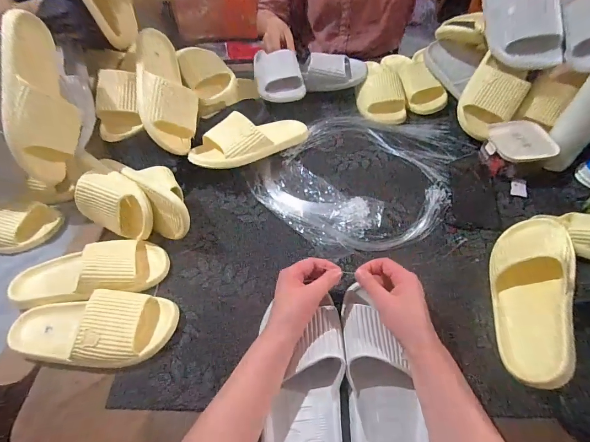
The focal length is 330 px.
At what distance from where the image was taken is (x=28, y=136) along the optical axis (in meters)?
0.505

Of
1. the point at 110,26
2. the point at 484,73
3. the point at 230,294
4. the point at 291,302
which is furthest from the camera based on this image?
the point at 484,73

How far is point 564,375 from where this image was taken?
386 millimetres

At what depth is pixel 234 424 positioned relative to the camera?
34.7 cm

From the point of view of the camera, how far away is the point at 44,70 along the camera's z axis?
1.781ft

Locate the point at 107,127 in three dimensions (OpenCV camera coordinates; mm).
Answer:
(-357, -178, 621)

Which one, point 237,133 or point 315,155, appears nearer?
point 237,133

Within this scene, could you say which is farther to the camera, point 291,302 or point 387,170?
point 387,170

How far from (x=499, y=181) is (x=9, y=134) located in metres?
0.843

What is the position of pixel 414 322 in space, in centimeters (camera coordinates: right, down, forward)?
(14.4, 12.2, 39.4)

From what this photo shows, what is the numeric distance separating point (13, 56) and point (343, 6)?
81.5cm

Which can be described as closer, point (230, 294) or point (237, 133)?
point (230, 294)

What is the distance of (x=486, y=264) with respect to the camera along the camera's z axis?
1.734 feet

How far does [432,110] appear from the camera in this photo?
2.551ft

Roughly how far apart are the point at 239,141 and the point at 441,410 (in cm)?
52.5

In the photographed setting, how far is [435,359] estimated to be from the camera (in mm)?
377

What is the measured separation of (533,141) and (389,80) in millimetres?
339

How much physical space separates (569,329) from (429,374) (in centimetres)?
19.2

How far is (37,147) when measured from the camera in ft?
1.698

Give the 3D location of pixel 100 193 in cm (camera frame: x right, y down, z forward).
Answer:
(-32.2, -4.6, 54.1)

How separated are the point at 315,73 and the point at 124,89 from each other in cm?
43.1

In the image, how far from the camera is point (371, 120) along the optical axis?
781 millimetres

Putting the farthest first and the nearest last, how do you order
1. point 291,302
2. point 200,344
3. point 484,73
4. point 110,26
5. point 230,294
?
point 484,73 → point 110,26 → point 230,294 → point 200,344 → point 291,302
